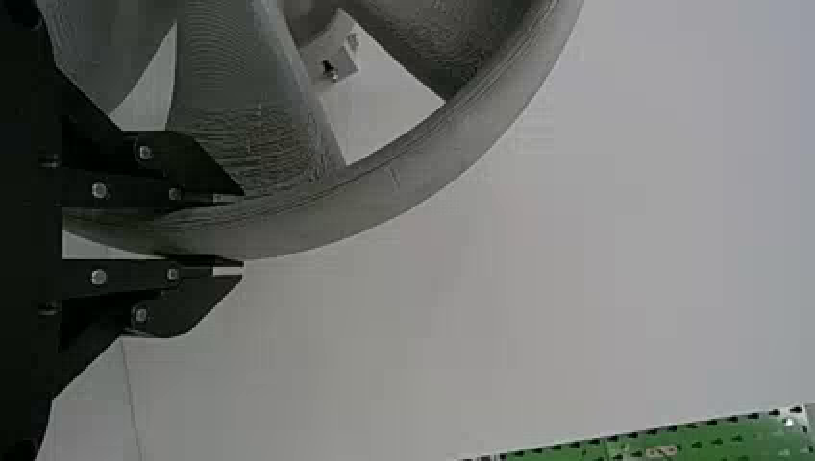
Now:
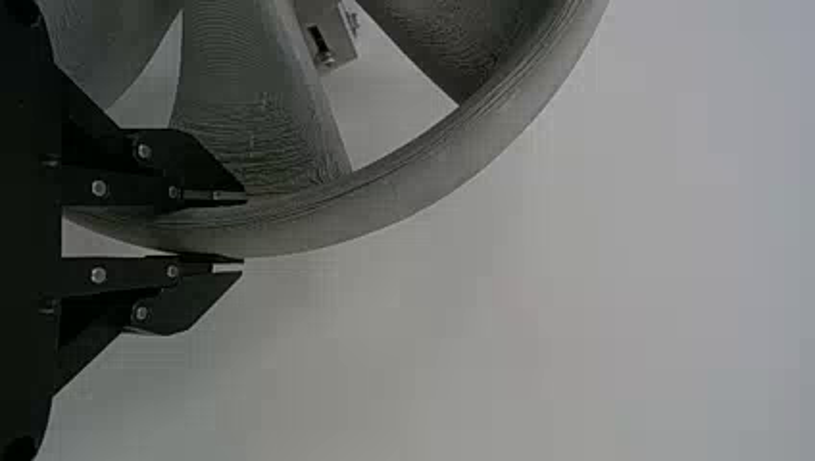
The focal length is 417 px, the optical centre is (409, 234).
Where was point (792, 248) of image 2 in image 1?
[681, 300]
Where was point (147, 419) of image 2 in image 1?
[206, 421]
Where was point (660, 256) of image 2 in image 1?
[585, 305]
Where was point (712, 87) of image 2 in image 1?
[633, 172]
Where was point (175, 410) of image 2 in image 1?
[227, 415]
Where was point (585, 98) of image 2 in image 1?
[535, 179]
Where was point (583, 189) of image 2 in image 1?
[530, 252]
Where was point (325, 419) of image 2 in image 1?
[339, 421]
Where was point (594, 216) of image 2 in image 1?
[538, 274]
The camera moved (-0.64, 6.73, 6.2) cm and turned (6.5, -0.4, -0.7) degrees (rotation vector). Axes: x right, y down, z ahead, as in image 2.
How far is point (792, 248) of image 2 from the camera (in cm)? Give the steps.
Match in image 1: (681, 300)
Lens distortion: small
Without the rotation = (681, 300) rotated by (-6.5, 0.4, 0.7) degrees = (691, 354)
Shift in y = 354 − 248 = 106 px
Pixels from centre = 354 − 234 = 120 px
Depth = (focal length × move down − pixels from centre × move ahead) / shift = (417 × 6.73 − 120 × 6.2) / 106 = (2806.41 − 744) / 106 = 2062.41 / 106 = 19.5 cm
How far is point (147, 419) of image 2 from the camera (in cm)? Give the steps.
Match in image 1: (206, 421)
Lens distortion: small
Without the rotation = (206, 421) rotated by (-6.5, 0.4, 0.7) degrees = (195, 478)
Shift in y = 478 − 419 = 59 px
Pixels from centre = 478 − 234 = 244 px
Depth = (focal length × move down − pixels from centre × move ahead) / shift = (417 × 6.73 − 244 × 6.2) / 59 = (2806.41 − 1512.8) / 59 = 1293.61 / 59 = 21.9 cm
